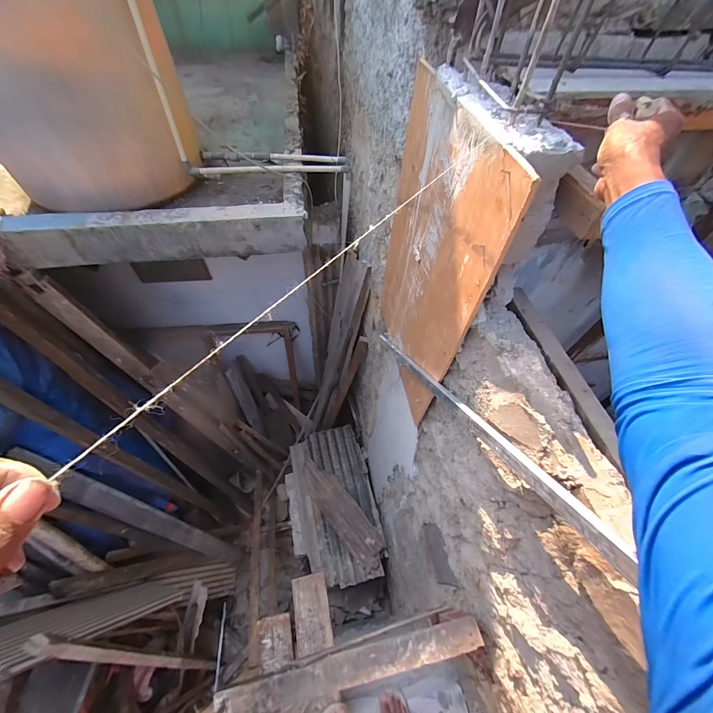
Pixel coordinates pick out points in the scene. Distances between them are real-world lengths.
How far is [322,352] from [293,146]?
1686mm

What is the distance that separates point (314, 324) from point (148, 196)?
1.525 meters

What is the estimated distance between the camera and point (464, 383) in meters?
0.745

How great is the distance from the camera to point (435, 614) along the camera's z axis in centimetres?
101.9

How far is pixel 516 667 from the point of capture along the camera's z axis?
696 millimetres

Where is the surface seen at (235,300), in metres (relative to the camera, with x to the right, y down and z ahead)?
(-0.954, -0.439, 2.430)

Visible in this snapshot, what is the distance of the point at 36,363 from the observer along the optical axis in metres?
1.417

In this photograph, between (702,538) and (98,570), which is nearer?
(702,538)

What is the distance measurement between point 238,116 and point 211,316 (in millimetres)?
1423

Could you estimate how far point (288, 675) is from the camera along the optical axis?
768 millimetres

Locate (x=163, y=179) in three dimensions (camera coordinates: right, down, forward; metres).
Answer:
(-0.858, -0.788, 1.368)

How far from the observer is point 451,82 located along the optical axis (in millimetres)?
627

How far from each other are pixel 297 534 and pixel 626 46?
2.955 metres

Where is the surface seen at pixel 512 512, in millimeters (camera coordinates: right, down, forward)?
(314, 314, 619)

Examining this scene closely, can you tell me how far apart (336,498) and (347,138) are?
2.497m

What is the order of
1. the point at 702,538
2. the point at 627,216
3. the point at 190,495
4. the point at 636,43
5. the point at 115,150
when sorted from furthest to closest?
the point at 190,495 → the point at 115,150 → the point at 636,43 → the point at 627,216 → the point at 702,538

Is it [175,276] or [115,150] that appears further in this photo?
[175,276]

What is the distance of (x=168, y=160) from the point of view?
134.2 centimetres

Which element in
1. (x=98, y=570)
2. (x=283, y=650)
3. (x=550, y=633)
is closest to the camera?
(x=550, y=633)

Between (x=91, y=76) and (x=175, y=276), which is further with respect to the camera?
(x=175, y=276)

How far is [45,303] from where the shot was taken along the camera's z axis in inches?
53.96

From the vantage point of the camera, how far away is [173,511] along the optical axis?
226.3cm

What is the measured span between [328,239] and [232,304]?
956 millimetres
